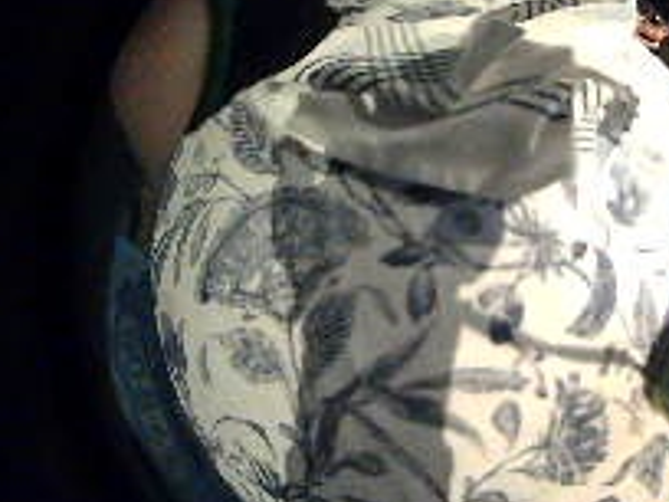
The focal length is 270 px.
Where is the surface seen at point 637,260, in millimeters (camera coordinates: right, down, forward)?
(225, 12, 109)

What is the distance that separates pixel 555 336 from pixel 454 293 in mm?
75

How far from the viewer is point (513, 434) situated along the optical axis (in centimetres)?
11.6

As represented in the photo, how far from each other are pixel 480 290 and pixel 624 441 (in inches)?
6.86

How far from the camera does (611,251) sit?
120 mm

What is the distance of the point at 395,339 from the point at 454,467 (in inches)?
3.58

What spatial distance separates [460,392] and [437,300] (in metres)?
0.058

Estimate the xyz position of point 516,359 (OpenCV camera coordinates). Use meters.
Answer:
(0.102, 0.070, 0.129)

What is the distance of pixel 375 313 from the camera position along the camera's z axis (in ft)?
0.529

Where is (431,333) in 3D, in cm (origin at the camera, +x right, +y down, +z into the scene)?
(5.4, 4.9, 14.8)

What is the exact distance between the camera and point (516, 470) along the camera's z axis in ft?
0.359

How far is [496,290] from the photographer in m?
0.143

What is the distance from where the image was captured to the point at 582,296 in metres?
0.122

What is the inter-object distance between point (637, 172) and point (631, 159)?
0.016 metres

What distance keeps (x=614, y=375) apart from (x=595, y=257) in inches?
3.73

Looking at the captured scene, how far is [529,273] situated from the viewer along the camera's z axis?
13.9 cm

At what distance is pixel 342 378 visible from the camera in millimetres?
157

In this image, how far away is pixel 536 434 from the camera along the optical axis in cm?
11.1
